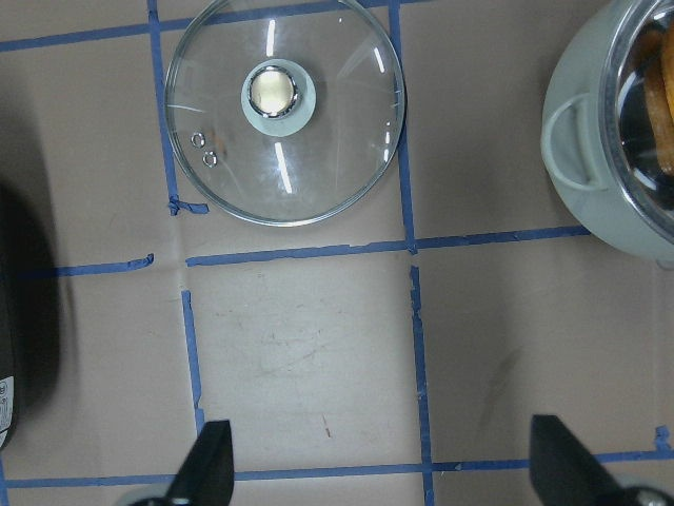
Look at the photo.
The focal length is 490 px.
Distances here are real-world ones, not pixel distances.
[INFO] Euclidean pixel [313, 275]–pixel [137, 182]: 0.206 m
[INFO] range to pixel [160, 263]: 0.512 m
[INFO] pixel [379, 277] z distance from camera: 0.498 m
